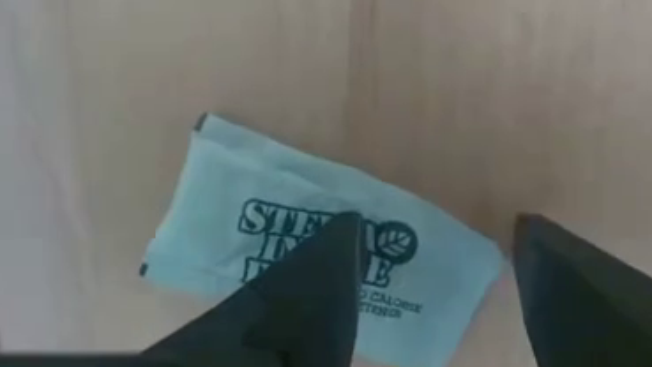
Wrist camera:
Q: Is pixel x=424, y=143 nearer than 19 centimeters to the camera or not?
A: Yep.
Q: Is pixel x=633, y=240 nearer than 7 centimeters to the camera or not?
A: Nope.
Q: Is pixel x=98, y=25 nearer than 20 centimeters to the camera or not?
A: Yep.
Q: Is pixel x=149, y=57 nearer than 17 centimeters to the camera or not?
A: Yep.
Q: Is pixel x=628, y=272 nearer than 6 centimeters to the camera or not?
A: Nope.
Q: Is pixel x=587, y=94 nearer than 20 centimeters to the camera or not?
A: Yep.
